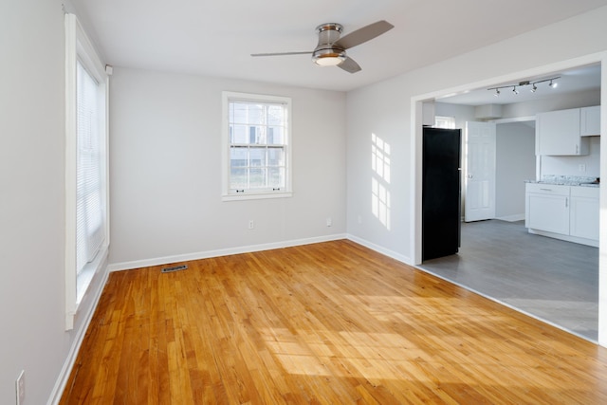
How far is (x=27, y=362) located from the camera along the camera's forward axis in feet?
5.04

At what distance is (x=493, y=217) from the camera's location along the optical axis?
7.75 metres

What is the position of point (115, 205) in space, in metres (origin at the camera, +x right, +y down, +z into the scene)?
(-2.44, 0.04, 4.21)

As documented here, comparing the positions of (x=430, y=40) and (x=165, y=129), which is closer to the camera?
(x=430, y=40)

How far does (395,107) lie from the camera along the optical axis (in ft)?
15.4

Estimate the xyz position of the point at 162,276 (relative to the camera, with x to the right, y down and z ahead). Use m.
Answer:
(-1.77, 0.93, 4.08)

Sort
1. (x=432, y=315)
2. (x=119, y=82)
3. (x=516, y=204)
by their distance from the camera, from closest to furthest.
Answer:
(x=432, y=315) < (x=119, y=82) < (x=516, y=204)

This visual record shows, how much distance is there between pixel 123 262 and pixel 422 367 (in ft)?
12.6

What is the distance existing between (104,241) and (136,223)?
1.81 feet

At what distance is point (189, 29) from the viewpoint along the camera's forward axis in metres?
3.03

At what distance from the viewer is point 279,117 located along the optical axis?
5324 millimetres

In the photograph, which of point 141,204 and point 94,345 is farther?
point 141,204

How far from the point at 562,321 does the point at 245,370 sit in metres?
2.78

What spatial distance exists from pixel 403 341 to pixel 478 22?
111 inches

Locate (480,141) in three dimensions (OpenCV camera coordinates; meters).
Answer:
(4.07, -1.40, 7.46)

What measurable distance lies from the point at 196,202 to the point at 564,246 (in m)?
5.98

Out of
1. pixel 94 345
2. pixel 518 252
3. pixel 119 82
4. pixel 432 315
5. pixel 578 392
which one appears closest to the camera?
pixel 578 392

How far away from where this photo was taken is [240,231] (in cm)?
510

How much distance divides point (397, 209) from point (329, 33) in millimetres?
2681

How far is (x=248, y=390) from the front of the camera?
2020 millimetres

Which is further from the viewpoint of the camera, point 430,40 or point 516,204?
point 516,204

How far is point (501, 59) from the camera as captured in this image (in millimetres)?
3293

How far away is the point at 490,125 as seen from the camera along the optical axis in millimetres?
7539
